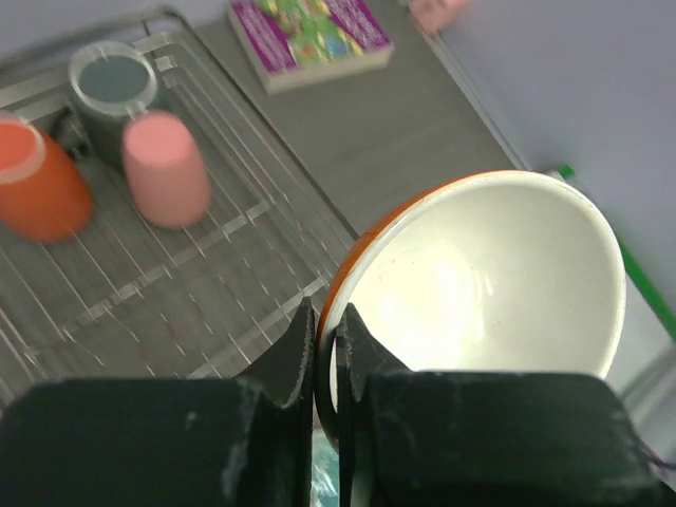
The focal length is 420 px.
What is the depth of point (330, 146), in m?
0.554
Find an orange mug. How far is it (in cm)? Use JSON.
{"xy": [37, 185], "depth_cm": 33.0}
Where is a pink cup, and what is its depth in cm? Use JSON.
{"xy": [166, 169], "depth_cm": 35.3}
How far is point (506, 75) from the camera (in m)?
0.680
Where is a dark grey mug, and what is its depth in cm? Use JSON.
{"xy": [111, 85], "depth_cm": 37.3}
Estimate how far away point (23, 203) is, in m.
0.339
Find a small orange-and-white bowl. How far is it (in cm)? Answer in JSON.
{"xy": [486, 285], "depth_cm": 17.2}
